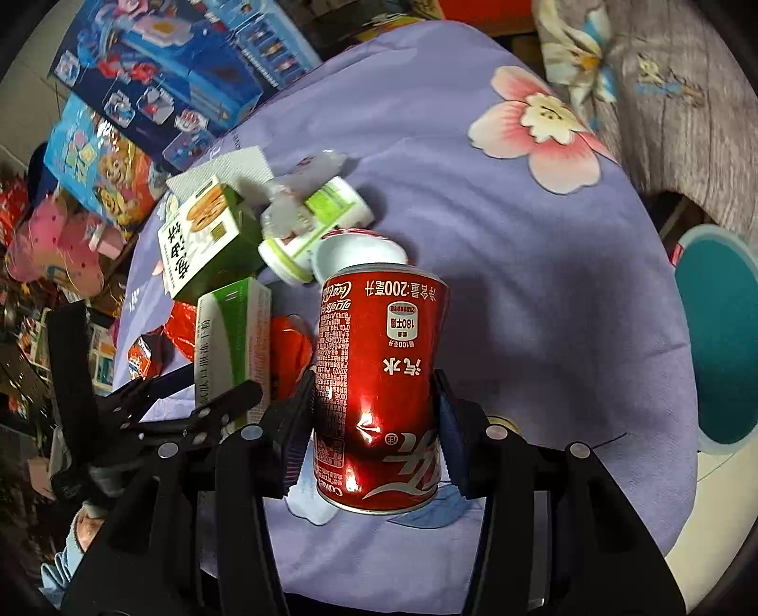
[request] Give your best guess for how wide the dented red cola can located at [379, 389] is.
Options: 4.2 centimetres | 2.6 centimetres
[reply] 4.2 centimetres
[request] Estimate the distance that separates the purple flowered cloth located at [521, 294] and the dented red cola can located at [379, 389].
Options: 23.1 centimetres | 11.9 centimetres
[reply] 11.9 centimetres
